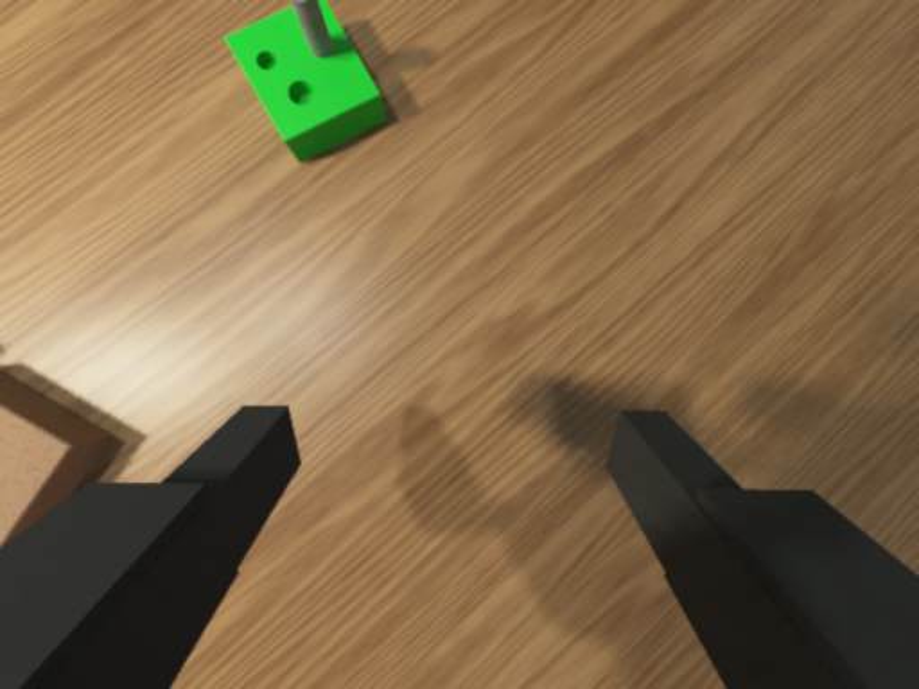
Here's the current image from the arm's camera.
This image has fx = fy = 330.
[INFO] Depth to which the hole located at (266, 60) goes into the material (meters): 0.006 metres
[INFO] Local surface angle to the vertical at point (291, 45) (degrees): 90 deg
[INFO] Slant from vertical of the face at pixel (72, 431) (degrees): 0 deg
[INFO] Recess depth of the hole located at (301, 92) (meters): 0.007 metres
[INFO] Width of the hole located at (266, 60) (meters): 0.010 metres
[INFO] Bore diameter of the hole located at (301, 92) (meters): 0.013 metres
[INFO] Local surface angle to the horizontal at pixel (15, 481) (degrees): 0 deg
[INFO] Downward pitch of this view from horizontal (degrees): 85 deg
